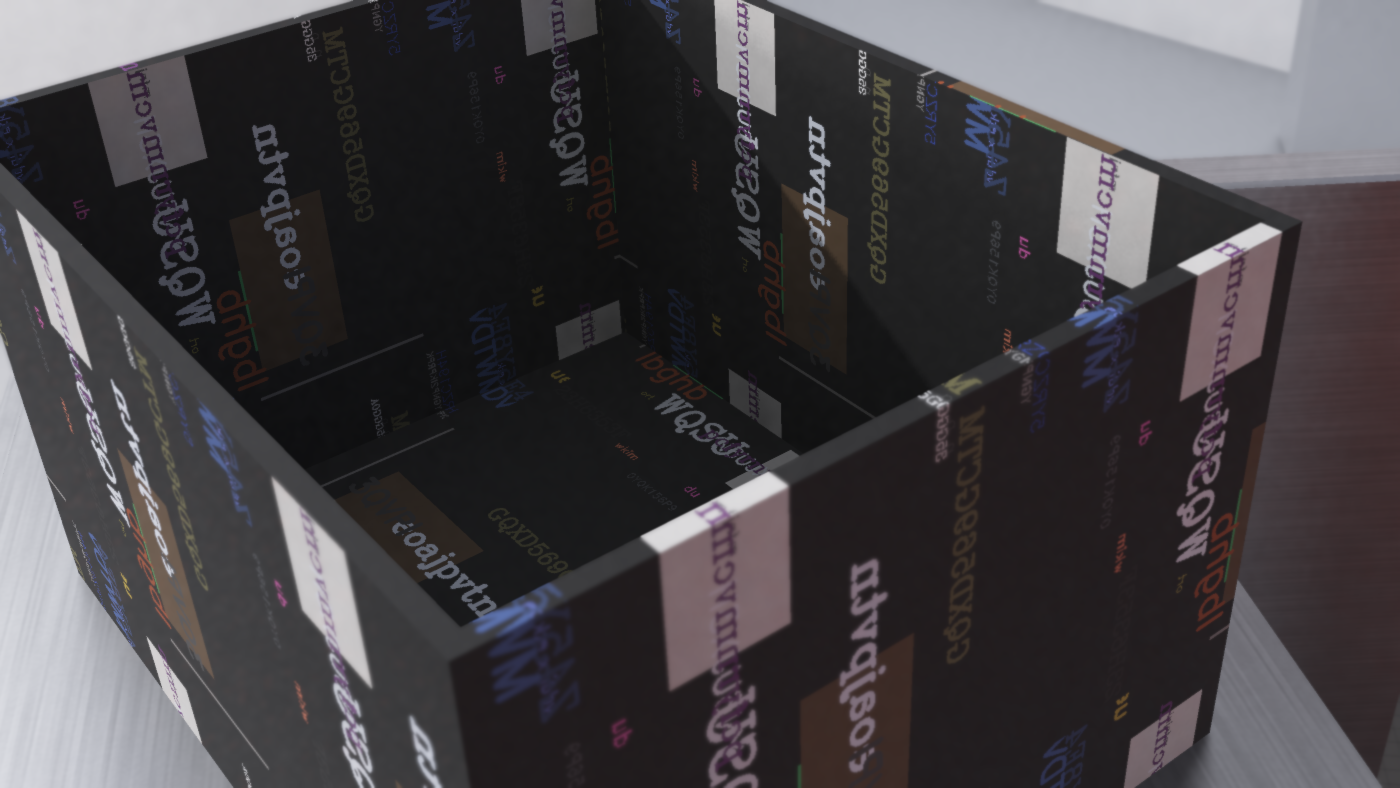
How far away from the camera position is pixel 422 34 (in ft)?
0.804

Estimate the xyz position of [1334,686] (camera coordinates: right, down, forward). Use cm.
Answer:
(16.1, 7.4, 42.0)

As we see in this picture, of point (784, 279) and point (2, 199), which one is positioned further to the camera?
point (784, 279)

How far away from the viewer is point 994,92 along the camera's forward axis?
133.22 inches

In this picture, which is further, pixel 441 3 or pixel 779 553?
pixel 441 3

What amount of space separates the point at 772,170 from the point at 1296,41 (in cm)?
306.5

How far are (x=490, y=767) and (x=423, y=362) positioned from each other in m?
0.147

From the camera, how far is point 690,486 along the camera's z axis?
25.8 centimetres

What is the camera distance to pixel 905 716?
0.545 feet

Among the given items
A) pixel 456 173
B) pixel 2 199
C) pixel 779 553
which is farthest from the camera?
pixel 456 173

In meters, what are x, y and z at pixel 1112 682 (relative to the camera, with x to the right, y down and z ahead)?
(0.047, 0.033, 0.191)

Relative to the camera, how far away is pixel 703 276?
0.879 ft

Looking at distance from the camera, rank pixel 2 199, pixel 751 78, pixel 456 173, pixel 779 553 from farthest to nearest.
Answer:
pixel 456 173 → pixel 751 78 → pixel 2 199 → pixel 779 553

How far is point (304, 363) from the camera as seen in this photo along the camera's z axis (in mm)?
257

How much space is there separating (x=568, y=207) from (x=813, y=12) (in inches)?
142.70

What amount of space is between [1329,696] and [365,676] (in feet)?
1.120

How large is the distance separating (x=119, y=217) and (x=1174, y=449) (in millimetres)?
143

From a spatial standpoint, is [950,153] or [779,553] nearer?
[779,553]

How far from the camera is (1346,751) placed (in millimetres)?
211

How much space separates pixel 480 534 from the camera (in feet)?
0.820

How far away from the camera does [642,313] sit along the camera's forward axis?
0.947 feet

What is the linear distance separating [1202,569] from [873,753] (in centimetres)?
5.2

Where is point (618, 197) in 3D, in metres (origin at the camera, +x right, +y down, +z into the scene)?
(-0.014, -0.033, 0.280)
